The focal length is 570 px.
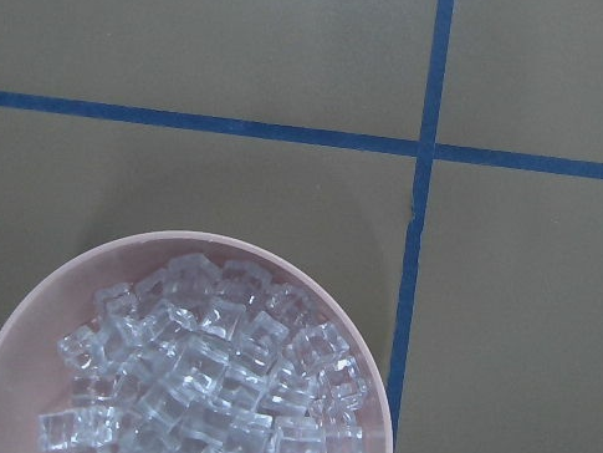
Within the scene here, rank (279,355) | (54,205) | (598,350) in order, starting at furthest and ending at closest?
(54,205)
(598,350)
(279,355)

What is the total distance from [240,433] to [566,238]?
22.7 cm

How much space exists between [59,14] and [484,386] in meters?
0.363

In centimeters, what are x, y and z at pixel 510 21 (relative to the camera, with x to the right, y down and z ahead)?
(13.1, -12.9, 35.3)

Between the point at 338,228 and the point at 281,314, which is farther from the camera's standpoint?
the point at 338,228

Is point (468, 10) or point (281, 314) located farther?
point (468, 10)

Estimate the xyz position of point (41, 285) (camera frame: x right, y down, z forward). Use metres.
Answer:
(-0.124, 0.028, 0.280)

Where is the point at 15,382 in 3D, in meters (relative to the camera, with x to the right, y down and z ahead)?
(-0.147, 0.080, 0.304)

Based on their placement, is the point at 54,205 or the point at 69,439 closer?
the point at 69,439

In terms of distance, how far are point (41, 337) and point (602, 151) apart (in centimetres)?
34.3

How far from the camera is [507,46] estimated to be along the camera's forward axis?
0.354 metres

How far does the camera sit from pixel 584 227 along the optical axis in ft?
1.157

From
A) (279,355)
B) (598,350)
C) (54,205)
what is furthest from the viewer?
(54,205)

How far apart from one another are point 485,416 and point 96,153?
11.80 inches

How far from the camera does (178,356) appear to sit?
318mm

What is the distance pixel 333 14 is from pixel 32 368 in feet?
0.889

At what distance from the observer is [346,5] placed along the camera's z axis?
0.362 meters

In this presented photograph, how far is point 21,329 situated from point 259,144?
0.170 meters

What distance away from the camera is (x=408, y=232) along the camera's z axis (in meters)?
0.362

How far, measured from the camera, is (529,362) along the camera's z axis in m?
0.357

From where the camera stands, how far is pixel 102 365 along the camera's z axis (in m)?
0.321

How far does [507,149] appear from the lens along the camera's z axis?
1.166ft

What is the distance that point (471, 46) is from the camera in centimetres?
35.6
